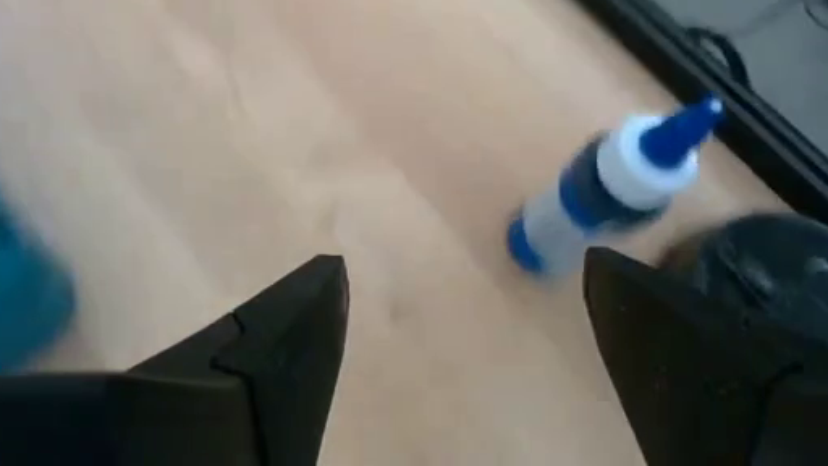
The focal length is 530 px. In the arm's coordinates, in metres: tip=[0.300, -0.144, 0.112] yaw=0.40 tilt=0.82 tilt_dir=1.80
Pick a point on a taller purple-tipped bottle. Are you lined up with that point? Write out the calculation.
Taller purple-tipped bottle: at (621, 180)
Going straight down, the gripper lands at: (395, 345)
Error right in the image ≈ 0.059 m
Error up in the image ≈ 0.039 m
Image right, in the arm's axes = (cos(yaw), sin(yaw)) = (cos(0.40), sin(0.40)) = (0.921, 0.389)
Image up, in the arm's axes = (-sin(yaw), cos(yaw)) = (-0.389, 0.921)
Move = error right × image right + error up × image up = 0.059 × (0.921, 0.389) + 0.039 × (-0.389, 0.921) = (0.039, 0.059) m
New position = tip + move = (0.300, -0.144) + (0.039, 0.059) = (0.339, -0.085) m
Length of the move = √(0.039² + 0.059²) = 0.071 m
Lined up (within 0.02 m)? 0.071 ≥ 0.02, so no
